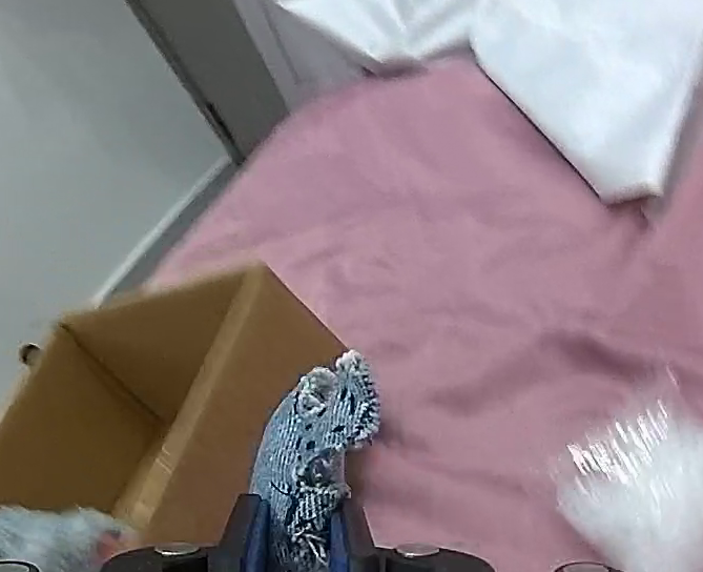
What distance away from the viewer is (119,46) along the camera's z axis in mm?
1528

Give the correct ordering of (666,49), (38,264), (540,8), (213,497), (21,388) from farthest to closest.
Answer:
(38,264)
(540,8)
(666,49)
(21,388)
(213,497)

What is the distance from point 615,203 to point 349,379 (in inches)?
11.35

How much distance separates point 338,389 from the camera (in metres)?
0.13

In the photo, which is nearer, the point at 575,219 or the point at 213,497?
the point at 213,497

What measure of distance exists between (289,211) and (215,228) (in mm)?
73

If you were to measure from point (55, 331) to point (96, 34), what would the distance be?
127.4 centimetres

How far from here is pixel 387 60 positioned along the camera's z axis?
2.008 feet

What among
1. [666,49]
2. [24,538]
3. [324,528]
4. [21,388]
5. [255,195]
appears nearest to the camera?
[324,528]

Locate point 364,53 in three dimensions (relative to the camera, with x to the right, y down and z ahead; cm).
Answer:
(1.2, -18.9, 62.0)

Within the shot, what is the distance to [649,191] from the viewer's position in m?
0.36

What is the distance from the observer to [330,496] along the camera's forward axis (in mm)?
127

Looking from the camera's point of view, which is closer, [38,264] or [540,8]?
[540,8]

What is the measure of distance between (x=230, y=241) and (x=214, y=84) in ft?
3.76

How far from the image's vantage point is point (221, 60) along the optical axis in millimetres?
1544

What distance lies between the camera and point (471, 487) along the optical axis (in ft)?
0.99

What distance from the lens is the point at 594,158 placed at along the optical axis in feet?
1.29

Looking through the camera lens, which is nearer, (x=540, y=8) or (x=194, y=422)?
(x=194, y=422)

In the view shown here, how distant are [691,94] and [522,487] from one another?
22.6 centimetres

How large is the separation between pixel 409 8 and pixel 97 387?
15.83 inches

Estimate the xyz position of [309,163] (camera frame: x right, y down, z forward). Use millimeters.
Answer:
(-31, -92, 586)

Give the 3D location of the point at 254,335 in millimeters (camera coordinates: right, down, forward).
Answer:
(-37, 19, 296)

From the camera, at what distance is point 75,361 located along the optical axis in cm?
39.6
